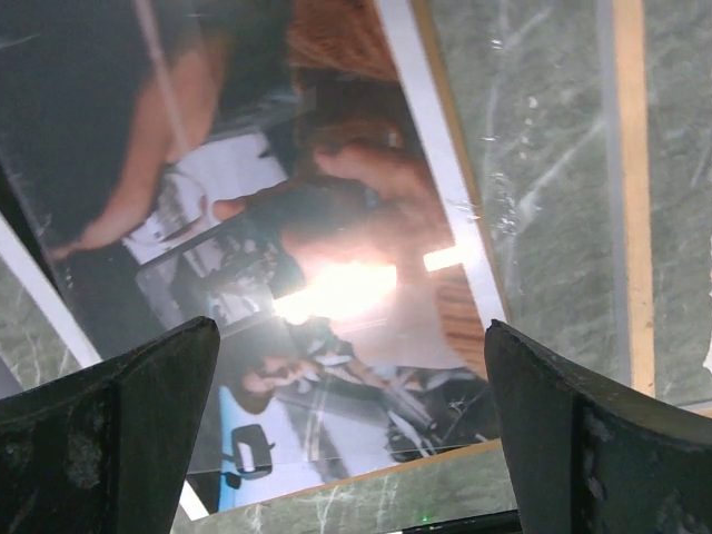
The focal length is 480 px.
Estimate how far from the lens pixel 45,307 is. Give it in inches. Its depth is about 13.4 in.
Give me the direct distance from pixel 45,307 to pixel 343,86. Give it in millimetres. Around 258 mm, point to point.
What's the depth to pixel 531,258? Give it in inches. Roughly 12.2 in from the viewpoint.
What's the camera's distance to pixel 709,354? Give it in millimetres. Estimated at 331 mm.
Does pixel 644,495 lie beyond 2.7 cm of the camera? yes
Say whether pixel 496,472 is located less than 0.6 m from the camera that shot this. yes
